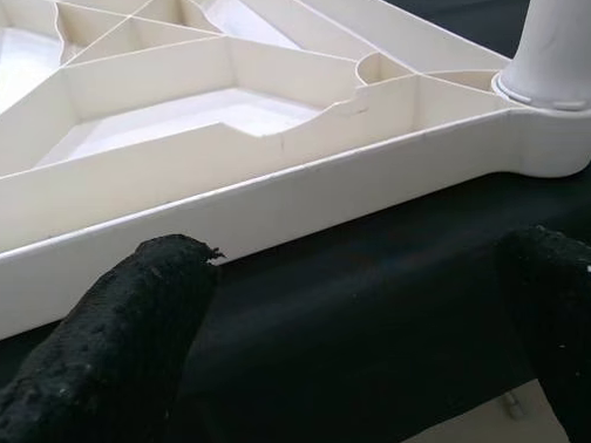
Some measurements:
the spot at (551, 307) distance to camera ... 8cm
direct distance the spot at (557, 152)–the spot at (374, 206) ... 8cm
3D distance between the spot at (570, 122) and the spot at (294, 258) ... 13cm
